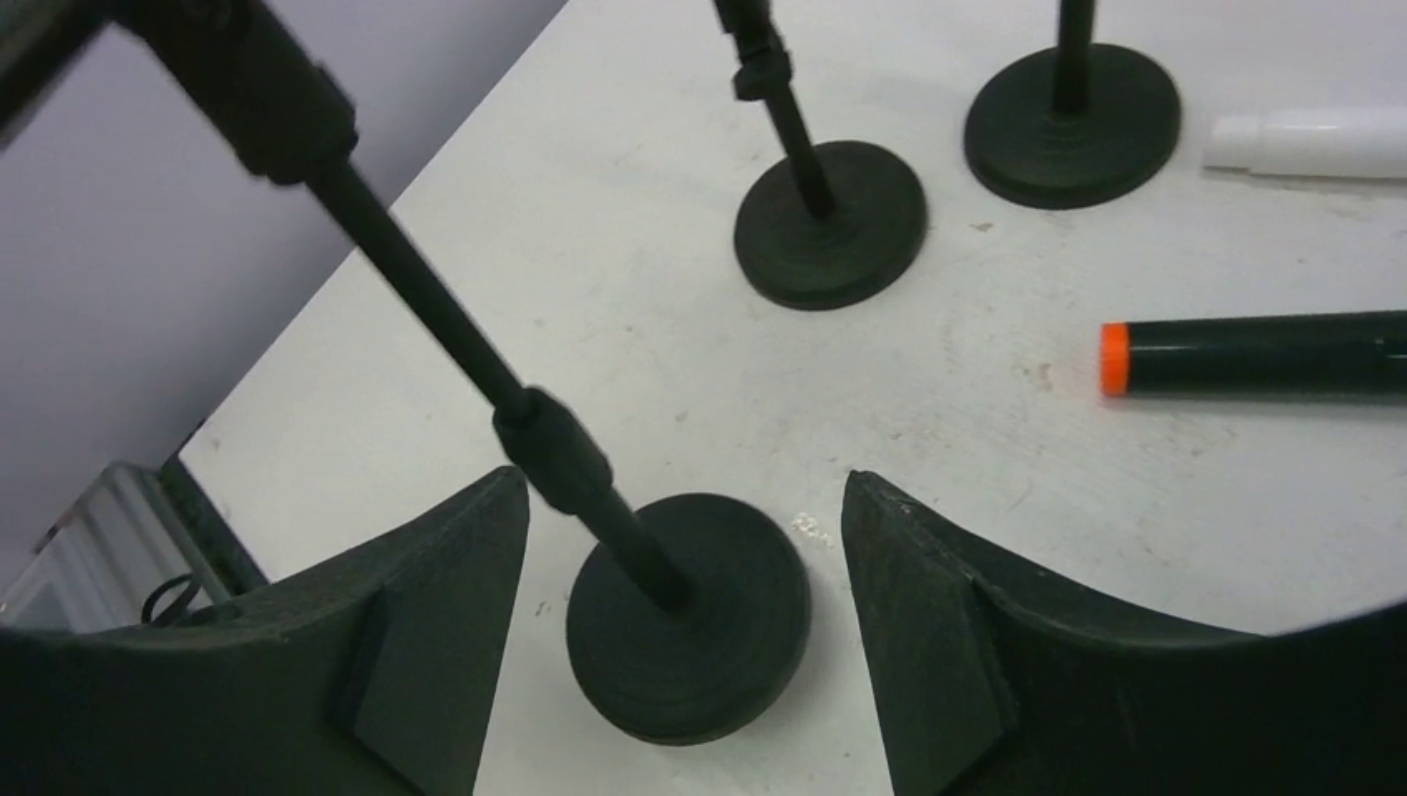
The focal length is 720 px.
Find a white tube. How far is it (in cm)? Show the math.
Location: (1316, 141)
Endpoints: (1304, 110), (1304, 174)
Apparent span = 174 − 110 = 64 px
Actual span ≈ 2.9 cm
Depth = focal length × actual span / apparent span = 720 × 2.9 / 64 = 32.6 cm
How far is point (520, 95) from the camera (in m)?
0.618
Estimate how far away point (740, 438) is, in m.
0.397
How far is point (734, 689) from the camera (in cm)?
28.6
